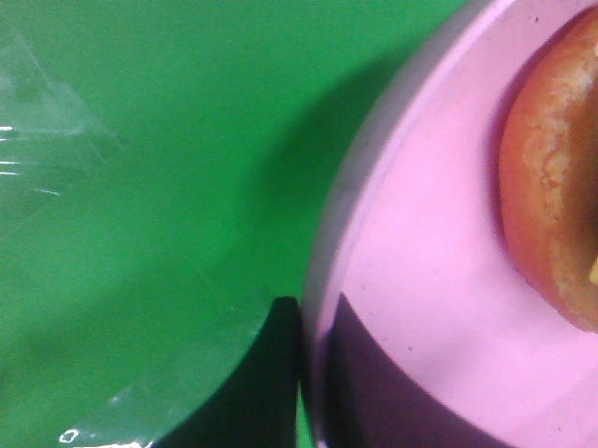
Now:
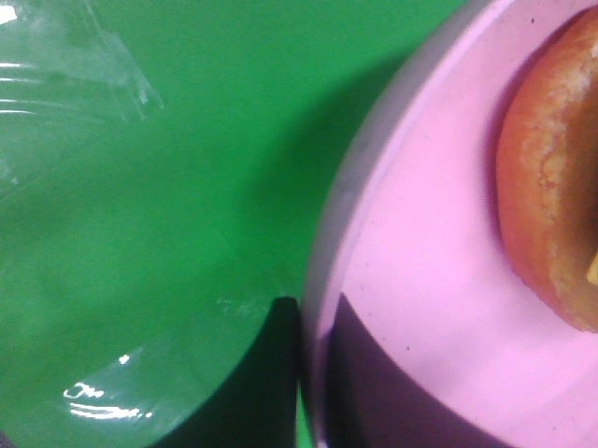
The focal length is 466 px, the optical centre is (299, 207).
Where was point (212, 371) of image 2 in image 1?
hidden
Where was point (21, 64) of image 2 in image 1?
out of view
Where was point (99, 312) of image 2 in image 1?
[83, 356]
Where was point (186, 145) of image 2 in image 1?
[152, 182]
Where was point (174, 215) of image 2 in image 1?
[147, 253]
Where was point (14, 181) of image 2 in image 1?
out of view
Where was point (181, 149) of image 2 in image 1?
[148, 188]
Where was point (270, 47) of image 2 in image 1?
[228, 74]
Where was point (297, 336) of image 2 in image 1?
on the gripper
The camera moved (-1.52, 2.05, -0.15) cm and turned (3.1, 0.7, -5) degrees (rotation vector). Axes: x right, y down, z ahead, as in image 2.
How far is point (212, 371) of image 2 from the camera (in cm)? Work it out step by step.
Same point in image 1: hidden, so can't triangulate
Depth by eye ≈ 21.2 cm
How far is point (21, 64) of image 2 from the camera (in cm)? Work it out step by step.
Same point in image 1: out of view, so can't triangulate
Depth by eye ≈ 16.2 cm
